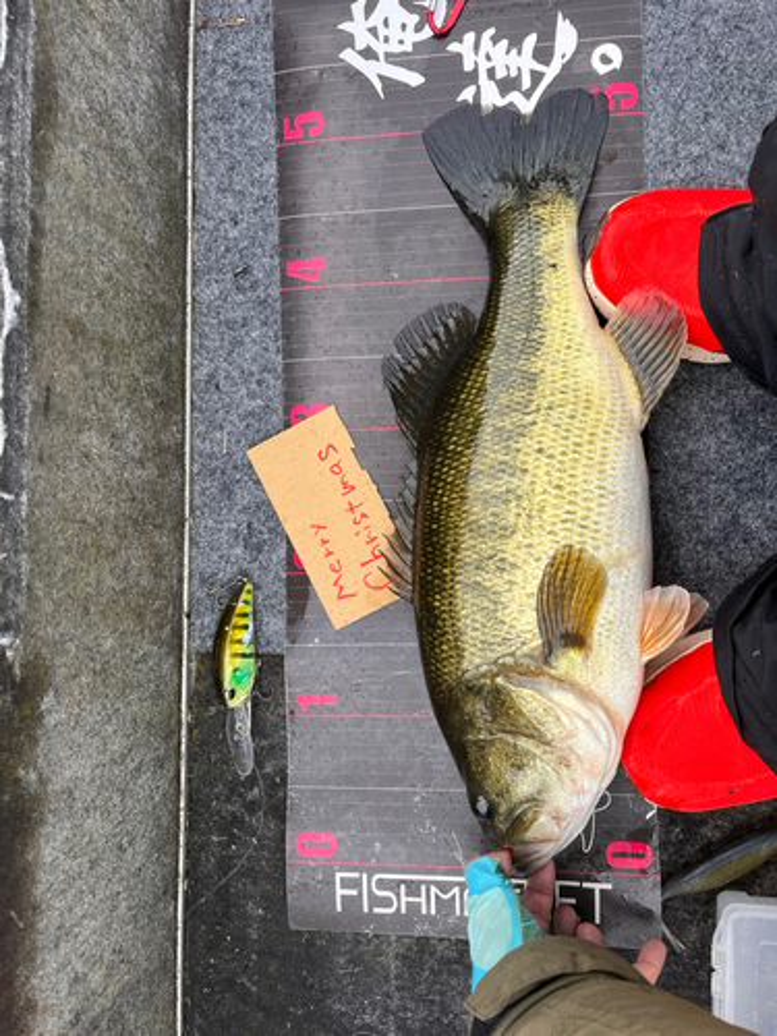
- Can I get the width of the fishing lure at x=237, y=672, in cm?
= 2.7
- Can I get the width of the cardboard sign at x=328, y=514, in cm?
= 6.6
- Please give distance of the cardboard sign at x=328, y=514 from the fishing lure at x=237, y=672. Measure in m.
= 0.123
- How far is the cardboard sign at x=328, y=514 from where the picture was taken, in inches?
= 24.6
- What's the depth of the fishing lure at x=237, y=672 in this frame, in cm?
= 61.8
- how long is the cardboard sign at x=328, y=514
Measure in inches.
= 5.4
